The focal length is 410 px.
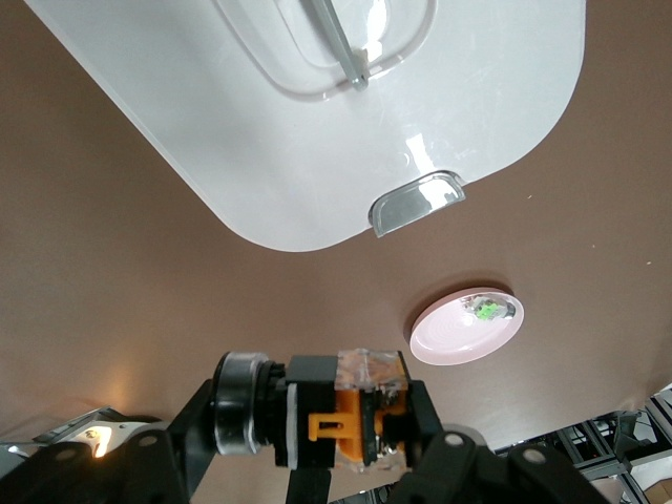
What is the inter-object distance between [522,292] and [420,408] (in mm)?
552

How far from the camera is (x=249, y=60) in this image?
197mm

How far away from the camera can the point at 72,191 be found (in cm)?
38.8

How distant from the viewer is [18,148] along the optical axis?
35.2 cm

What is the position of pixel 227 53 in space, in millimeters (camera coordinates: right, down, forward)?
(-54, -98, 194)

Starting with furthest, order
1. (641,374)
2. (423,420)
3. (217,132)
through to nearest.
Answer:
(641,374), (217,132), (423,420)

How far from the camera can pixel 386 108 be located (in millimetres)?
225

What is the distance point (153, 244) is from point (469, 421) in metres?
0.800

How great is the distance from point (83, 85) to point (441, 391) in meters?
0.745

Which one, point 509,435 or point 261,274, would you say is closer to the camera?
point 261,274

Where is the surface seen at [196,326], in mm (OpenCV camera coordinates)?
(-193, 94, 550)

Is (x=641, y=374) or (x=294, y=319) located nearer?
(x=294, y=319)

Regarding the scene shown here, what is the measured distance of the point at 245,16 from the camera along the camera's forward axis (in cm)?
18.7

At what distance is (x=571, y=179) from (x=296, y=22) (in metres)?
0.416

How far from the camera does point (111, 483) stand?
10.2cm

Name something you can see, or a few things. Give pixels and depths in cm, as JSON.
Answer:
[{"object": "orange switch", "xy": [347, 420], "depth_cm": 12.6}]

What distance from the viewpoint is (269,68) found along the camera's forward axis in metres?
0.204

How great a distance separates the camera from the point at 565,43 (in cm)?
21.5
